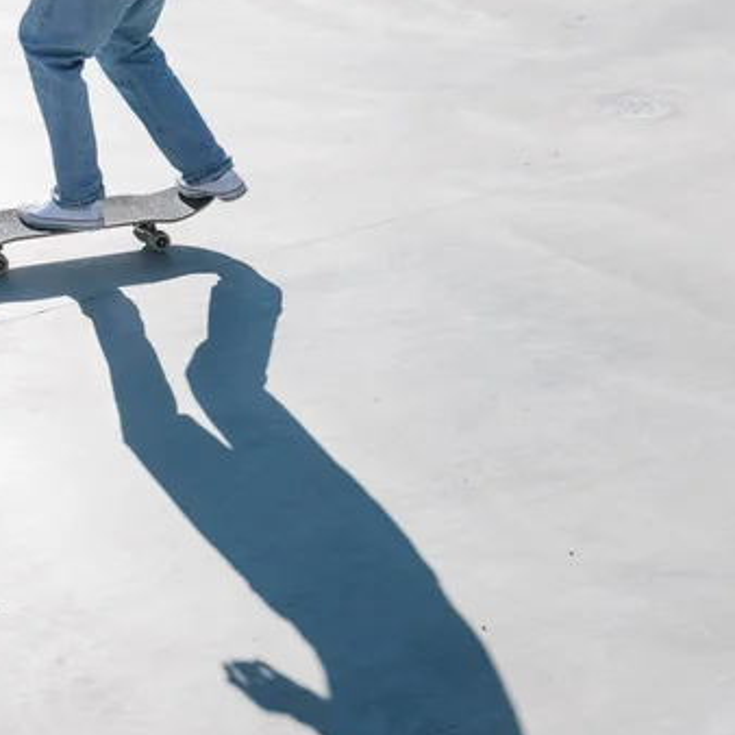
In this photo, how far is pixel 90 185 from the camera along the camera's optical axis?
22.7ft

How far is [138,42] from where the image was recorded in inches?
274

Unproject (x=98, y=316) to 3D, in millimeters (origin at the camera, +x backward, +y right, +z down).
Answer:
(-6625, -834, -159)

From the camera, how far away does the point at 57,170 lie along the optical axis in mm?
6902

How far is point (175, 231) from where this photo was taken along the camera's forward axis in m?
7.33

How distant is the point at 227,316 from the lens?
662 centimetres

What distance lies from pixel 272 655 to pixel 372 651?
23 cm

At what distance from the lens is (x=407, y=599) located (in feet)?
16.8

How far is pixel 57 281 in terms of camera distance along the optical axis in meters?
6.91

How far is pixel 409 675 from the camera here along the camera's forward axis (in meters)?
4.83

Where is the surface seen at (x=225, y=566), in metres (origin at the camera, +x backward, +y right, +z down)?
(-5.25, -0.35, 0.49)

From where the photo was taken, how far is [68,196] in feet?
22.6

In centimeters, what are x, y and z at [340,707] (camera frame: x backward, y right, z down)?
(-470, -6, 75)
